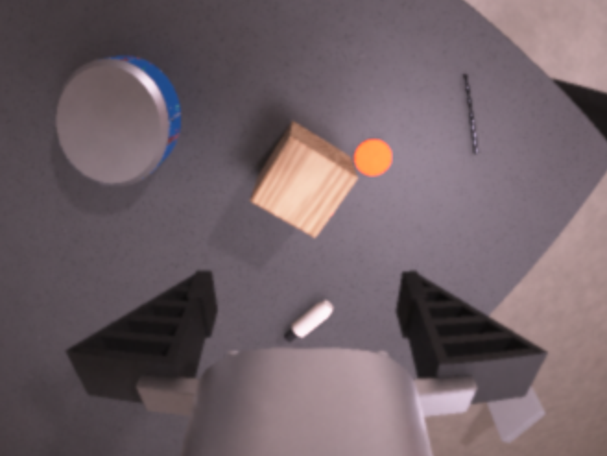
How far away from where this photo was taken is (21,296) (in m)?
0.337

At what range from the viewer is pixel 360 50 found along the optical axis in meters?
0.242

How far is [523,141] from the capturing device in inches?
10.47

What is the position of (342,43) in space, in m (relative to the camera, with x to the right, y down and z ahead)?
(0.025, -0.117, 0.240)

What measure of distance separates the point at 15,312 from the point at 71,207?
0.541ft

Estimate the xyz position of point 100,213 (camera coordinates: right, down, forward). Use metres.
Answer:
(-0.161, -0.011, 0.295)

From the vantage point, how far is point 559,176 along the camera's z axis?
0.910ft

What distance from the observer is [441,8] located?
22.7 centimetres

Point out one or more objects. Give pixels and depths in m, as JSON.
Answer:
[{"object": "coin", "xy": [373, 157], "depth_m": 0.272}, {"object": "block", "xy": [303, 180], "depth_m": 0.233}, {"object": "can", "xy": [117, 119], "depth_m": 0.227}, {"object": "plug", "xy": [309, 320], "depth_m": 0.321}]

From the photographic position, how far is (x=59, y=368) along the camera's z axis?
1.247ft

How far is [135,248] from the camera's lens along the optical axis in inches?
12.14

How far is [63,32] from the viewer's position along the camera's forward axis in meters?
0.232
